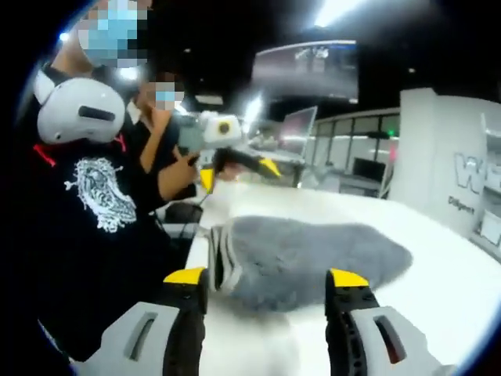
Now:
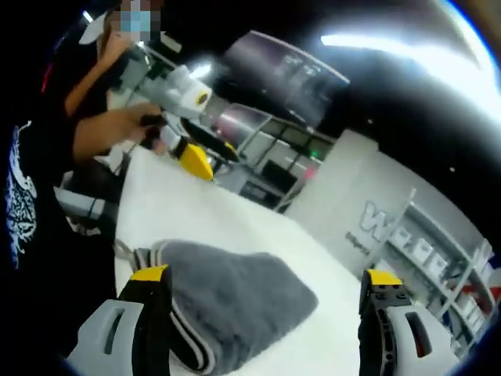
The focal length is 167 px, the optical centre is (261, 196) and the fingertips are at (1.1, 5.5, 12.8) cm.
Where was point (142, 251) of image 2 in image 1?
[218, 229]
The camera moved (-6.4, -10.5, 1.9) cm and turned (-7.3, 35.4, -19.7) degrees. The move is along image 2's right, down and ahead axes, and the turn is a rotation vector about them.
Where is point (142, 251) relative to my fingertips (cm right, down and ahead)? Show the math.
Same point in image 1: (218, 229)
Lens distortion: too large to triangulate
Depth ≈ 17.0 cm
Right of the camera ≈ -15.6 cm
Down from the camera ≈ 7.3 cm
From the fingertips = (right, down, depth) - fingertips = (-15.6, 7.3, 17.0) - (1.1, 5.5, 12.8) = (-16.7, 1.8, 4.2) cm
Between the fingers? no
